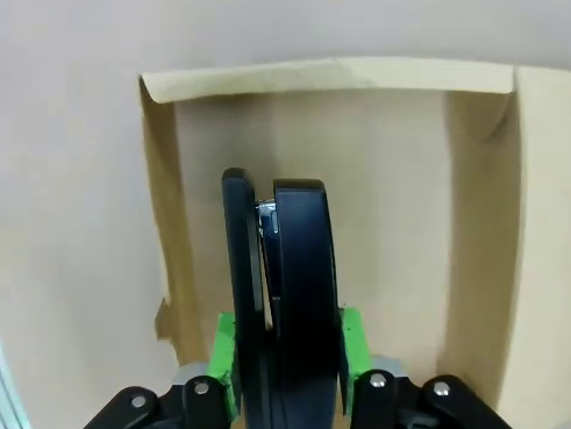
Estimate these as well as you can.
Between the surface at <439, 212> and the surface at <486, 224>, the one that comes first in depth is the surface at <486, 224>.
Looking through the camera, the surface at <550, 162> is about 19.2 centimetres away.
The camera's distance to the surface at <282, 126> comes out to 26.3 centimetres.
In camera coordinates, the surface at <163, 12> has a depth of 24.4 centimetres.
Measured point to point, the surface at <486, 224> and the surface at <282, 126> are 14.1 centimetres apart.
